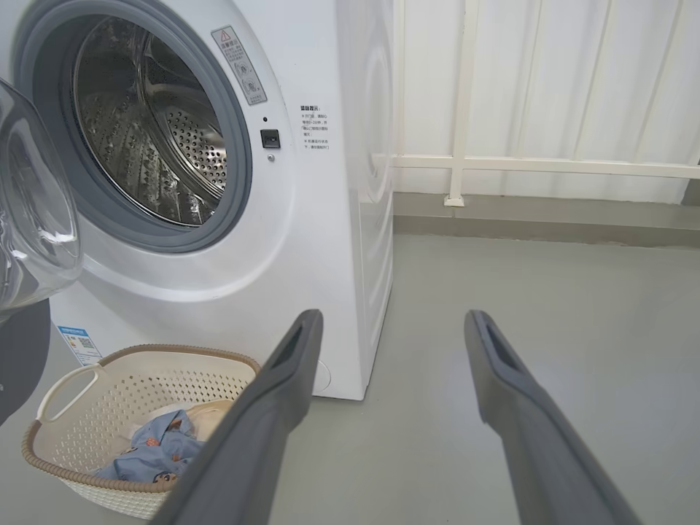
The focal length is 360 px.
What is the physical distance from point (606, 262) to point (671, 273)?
0.542 feet

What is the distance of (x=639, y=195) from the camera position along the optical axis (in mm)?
1198

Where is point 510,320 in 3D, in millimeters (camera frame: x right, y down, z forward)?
(366, 133, 808)

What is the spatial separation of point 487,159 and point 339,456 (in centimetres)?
99.6

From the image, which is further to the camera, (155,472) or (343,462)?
(343,462)

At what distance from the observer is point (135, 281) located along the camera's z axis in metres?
0.602

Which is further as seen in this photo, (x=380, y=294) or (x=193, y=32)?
(x=380, y=294)

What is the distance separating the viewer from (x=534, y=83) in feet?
3.477

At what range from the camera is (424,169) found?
1.289 meters

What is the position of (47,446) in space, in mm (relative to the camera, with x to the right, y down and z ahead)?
(-400, 244, 495)

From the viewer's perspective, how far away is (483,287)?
0.932 metres

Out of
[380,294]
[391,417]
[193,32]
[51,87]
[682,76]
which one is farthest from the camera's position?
[682,76]

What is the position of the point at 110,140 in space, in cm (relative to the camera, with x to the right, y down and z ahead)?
(-38.3, -19.6, 60.3)

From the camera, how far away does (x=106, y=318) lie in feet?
2.108

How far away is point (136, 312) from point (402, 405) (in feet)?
1.545

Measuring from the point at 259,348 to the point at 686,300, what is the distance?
0.997 meters

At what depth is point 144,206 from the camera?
0.618 m

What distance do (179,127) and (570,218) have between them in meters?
1.124

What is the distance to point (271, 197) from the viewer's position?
473mm

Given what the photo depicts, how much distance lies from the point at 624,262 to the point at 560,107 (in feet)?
1.677

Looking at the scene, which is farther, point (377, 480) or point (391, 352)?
point (391, 352)

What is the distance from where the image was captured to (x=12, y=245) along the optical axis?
360 millimetres

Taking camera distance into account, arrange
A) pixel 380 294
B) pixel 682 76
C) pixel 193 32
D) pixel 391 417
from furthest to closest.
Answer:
pixel 682 76 > pixel 380 294 > pixel 391 417 > pixel 193 32
